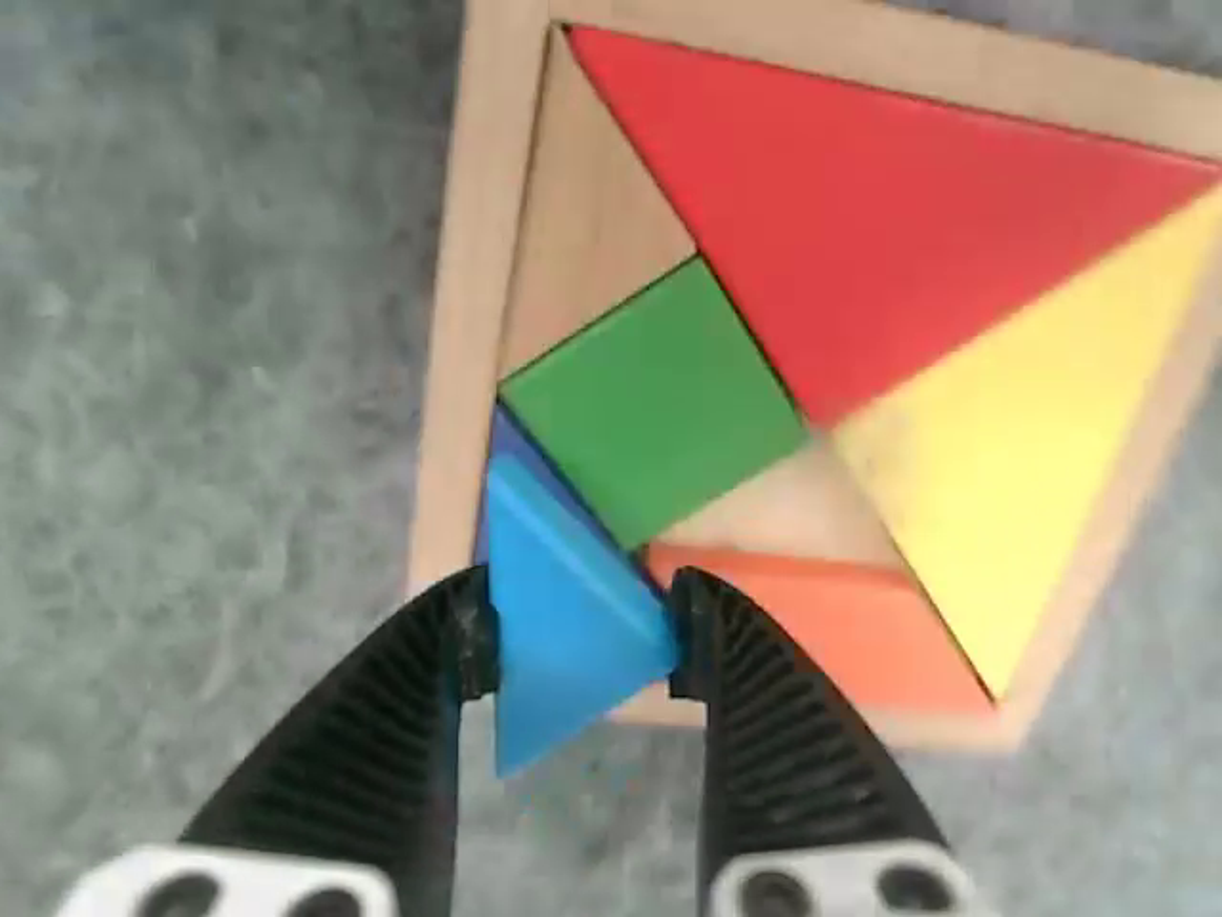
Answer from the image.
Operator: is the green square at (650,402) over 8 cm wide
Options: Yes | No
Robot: No
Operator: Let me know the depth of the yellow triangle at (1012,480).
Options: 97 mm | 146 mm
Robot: 146 mm
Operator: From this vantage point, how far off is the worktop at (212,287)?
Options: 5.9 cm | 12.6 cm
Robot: 12.6 cm
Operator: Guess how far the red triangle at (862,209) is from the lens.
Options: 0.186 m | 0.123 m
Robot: 0.123 m
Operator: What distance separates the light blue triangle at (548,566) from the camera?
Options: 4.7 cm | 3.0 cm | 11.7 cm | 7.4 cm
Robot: 11.7 cm
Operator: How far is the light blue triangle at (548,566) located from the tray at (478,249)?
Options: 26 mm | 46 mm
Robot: 46 mm
